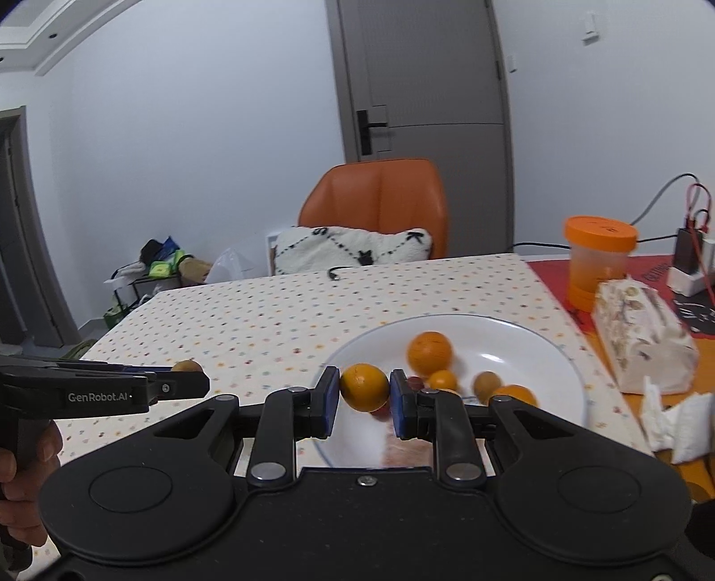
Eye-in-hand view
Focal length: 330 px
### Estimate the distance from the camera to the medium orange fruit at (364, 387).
13.1cm

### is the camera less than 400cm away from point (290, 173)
yes

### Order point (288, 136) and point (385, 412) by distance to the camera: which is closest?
point (385, 412)

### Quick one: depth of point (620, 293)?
26.6cm

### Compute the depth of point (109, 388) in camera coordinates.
11.7cm

